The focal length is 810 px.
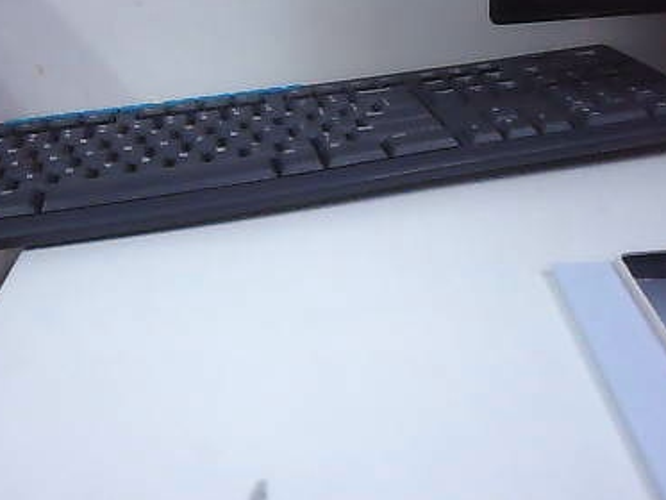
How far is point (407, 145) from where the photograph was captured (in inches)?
16.17

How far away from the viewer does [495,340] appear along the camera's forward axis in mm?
307

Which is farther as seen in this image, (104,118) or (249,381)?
(104,118)

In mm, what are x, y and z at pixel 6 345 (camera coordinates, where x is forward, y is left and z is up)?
(320, 128, -37)

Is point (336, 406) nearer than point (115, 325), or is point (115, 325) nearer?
point (336, 406)

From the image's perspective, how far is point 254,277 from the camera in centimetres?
35.4

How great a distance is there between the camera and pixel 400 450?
0.855ft

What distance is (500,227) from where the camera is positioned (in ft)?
1.251

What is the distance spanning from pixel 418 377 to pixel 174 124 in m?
0.228

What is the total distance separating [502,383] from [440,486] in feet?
0.174

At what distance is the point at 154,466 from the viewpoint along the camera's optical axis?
0.260 m

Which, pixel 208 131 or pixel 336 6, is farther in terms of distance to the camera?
pixel 336 6

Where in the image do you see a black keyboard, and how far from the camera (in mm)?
(302,141), 421 mm

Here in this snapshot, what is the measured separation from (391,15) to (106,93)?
0.214 metres

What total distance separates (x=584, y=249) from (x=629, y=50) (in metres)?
0.252

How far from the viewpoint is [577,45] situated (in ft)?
1.844

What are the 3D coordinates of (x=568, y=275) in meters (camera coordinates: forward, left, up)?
(0.340, -0.099, -0.011)

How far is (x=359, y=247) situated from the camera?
1.218ft
